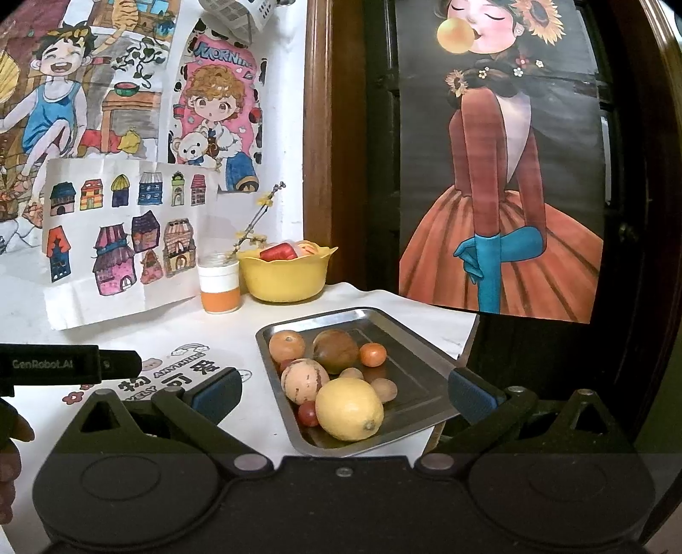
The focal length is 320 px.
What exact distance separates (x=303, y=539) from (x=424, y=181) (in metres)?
0.897

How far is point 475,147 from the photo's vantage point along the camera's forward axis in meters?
0.744

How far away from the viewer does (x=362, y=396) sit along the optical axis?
24.7 cm

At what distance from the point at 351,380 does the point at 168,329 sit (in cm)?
38.8

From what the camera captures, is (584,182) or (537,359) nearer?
(584,182)

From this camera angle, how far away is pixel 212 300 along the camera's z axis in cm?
56.8

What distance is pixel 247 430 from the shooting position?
26.8 centimetres

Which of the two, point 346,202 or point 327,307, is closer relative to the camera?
point 327,307

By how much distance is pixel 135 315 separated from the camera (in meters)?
0.472

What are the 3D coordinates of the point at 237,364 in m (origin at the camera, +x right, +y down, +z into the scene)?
(-0.141, 0.091, 0.393)

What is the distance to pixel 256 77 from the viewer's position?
61.1 cm

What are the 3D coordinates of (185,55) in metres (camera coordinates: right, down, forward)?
(-0.310, -0.465, 0.428)

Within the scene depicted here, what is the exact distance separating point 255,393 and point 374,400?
0.150 metres

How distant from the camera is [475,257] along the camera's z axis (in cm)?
82.2

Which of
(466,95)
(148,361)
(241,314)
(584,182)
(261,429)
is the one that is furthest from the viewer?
(466,95)

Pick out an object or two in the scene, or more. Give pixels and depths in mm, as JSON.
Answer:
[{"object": "dark green-brown fruit", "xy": [335, 350], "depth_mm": 342}, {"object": "striped pale fruit", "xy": [304, 380], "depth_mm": 295}, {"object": "metal tray", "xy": [408, 341], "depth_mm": 423}, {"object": "desk", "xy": [256, 422], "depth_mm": 281}, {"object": "orange-and-white jar", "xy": [219, 286], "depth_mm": 562}, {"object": "lemon", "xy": [350, 409], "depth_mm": 241}]

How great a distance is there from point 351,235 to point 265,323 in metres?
0.405

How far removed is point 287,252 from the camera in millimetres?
602
